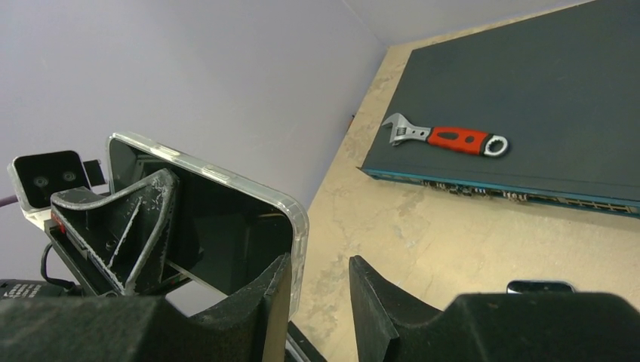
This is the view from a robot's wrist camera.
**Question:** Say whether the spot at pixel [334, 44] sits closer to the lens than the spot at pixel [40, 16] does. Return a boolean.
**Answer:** false

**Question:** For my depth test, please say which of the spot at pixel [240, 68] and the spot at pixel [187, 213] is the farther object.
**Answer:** spot at pixel [240, 68]

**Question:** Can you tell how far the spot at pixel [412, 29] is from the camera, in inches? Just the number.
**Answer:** 30.2

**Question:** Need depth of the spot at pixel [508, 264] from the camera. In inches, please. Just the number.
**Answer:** 16.8

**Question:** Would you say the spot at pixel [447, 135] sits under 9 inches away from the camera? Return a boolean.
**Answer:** false

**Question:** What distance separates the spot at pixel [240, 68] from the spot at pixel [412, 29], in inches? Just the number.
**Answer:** 16.1

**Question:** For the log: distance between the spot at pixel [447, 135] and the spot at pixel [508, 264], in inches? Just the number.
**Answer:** 8.3

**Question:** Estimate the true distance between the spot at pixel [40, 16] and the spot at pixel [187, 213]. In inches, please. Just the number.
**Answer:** 22.7

